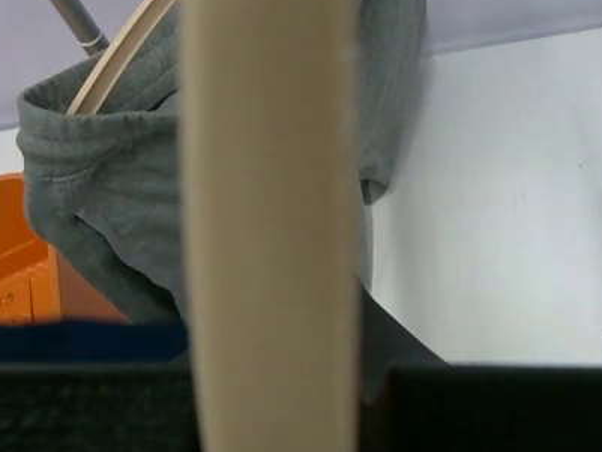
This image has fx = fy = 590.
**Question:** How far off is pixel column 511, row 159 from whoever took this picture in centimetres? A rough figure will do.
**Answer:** about 68 cm

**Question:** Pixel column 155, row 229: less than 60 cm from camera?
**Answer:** yes

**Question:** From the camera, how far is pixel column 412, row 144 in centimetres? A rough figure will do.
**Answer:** about 73 cm

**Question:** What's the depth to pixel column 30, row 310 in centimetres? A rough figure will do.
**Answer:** about 74 cm

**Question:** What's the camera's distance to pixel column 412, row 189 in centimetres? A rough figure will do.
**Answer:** about 69 cm

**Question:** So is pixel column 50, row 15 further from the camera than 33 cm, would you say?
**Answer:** yes

